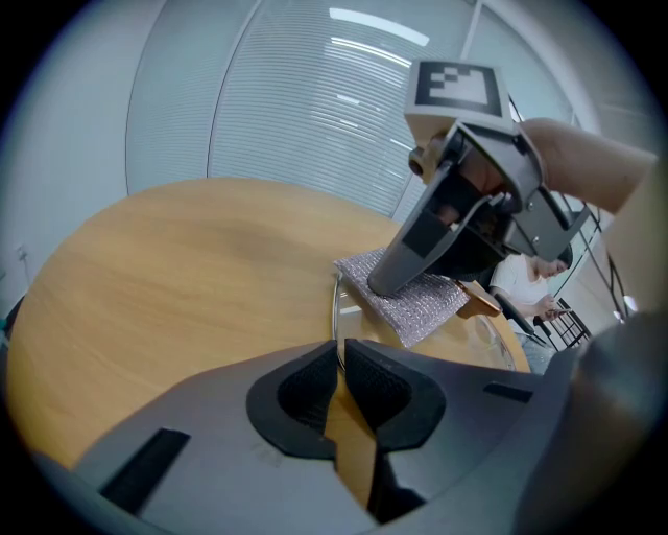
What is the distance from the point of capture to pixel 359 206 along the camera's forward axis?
2.236 feet

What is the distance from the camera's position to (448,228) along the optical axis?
0.077 metres

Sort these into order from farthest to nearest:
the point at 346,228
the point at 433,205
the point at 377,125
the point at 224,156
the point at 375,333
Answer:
the point at 224,156, the point at 377,125, the point at 346,228, the point at 375,333, the point at 433,205

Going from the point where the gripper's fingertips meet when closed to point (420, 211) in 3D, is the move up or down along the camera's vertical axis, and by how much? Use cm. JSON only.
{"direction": "up", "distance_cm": 8.5}

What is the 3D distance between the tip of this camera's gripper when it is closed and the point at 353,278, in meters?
0.054

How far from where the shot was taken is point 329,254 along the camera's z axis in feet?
0.786

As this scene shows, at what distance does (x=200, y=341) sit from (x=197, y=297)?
43 mm

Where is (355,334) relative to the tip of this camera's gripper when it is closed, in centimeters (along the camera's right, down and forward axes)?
(0.9, 0.9, 2.6)

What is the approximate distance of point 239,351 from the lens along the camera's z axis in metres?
0.092

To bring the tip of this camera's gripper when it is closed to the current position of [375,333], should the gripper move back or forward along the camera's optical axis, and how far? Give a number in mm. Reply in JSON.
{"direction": "forward", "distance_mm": 32}

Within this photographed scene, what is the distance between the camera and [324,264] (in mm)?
212

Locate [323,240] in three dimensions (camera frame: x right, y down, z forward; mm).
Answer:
(-24, -44, 272)

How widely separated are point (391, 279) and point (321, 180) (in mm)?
719

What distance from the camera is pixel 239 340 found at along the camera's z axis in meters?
0.098

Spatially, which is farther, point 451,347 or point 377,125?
point 377,125

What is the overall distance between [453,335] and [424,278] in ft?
0.384

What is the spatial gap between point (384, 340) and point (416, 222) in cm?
11.6

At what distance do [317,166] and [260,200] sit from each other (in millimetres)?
436

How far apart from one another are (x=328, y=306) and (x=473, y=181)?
0.498ft

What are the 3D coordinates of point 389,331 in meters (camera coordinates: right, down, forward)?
(0.054, 0.067, 0.150)

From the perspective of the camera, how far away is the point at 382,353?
79mm

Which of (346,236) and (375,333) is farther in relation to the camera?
(346,236)

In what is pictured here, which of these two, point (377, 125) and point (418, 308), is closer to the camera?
point (418, 308)

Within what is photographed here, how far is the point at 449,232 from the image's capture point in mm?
77

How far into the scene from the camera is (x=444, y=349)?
0.489 feet

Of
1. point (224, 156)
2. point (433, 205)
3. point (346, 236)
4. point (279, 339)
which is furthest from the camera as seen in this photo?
point (224, 156)

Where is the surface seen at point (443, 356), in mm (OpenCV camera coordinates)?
(118, 101, 140)
